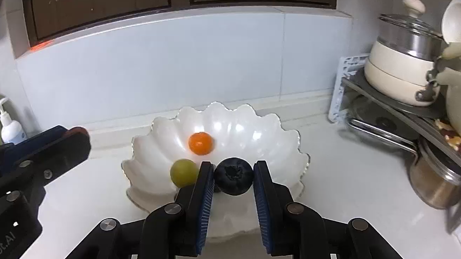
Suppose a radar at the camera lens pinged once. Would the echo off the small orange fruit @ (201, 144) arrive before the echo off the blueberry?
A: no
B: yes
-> A
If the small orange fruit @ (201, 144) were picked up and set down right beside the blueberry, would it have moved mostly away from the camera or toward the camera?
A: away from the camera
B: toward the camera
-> B
